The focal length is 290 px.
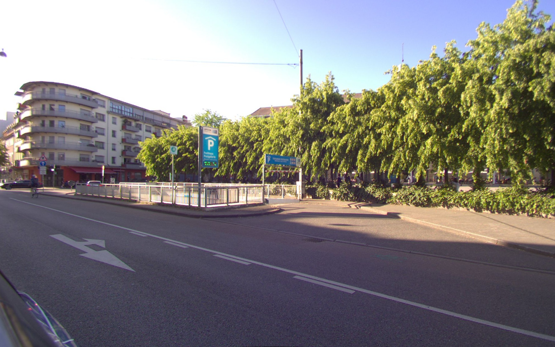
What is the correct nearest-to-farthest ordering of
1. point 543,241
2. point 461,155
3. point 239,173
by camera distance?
point 543,241 → point 461,155 → point 239,173

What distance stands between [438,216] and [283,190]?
1087 cm

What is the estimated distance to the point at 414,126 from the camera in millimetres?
13851

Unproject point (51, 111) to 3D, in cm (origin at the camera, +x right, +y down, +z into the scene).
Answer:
(-4239, -1141, 5525)

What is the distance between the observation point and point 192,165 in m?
32.7

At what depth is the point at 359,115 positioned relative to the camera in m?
17.2

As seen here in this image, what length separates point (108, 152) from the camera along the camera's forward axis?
60.8 metres

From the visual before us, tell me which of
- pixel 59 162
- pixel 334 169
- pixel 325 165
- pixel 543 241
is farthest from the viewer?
pixel 59 162

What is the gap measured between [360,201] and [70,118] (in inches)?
2183

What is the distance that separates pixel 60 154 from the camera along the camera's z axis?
52.3 meters

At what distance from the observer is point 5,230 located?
8.61 metres

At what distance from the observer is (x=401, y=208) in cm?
1387

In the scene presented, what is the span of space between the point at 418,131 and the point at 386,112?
241 cm

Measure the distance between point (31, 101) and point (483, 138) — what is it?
213 ft

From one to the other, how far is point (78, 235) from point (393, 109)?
1445 centimetres

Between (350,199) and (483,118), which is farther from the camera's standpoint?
(350,199)

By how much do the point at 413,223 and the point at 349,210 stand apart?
4.05m

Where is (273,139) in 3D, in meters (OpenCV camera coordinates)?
(0.07, -2.66, 23.74)

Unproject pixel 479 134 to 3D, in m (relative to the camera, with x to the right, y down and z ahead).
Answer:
(8.47, -1.53, 11.84)

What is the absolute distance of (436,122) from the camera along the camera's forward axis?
13096mm

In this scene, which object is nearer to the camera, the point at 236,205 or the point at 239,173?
the point at 236,205

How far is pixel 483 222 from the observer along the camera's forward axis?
9.60 metres

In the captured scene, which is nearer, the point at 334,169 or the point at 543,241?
the point at 543,241
